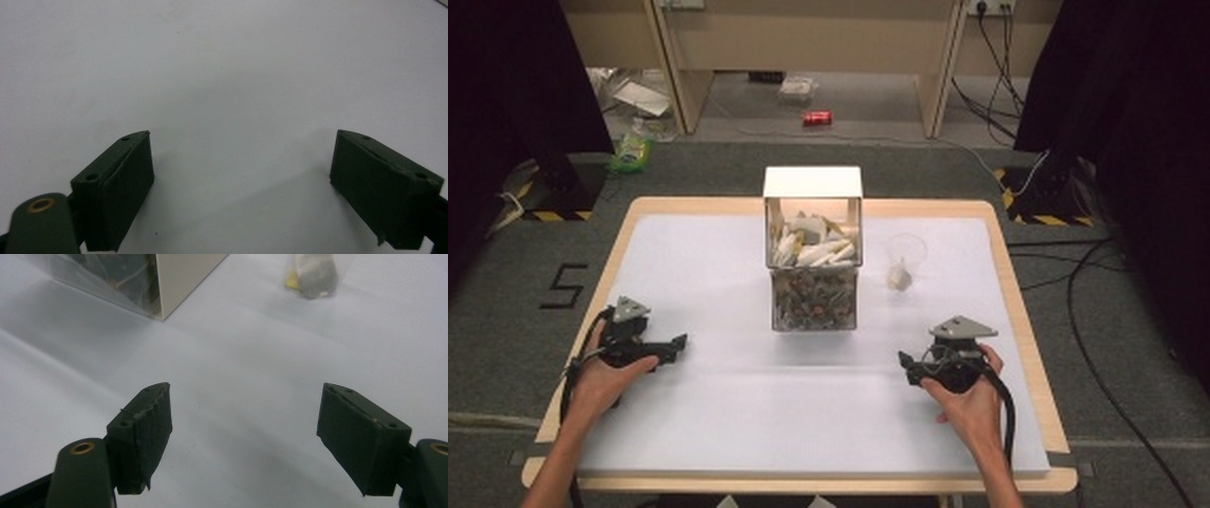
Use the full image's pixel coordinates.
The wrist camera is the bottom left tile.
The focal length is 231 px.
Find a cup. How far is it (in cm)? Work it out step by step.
Position in the image: (312, 272)
Endpoints: (297, 276), (336, 276)
Apparent size = 336 − 297 = 39 px
Physical size ≈ 3.0 cm
Distance from the camera = focal length × physical size ÷ apparent size = 231 × 3.0 ÷ 39 = 17.8 cm
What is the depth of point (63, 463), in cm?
5.6
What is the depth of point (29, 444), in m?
0.131
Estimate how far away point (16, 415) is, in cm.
14.0
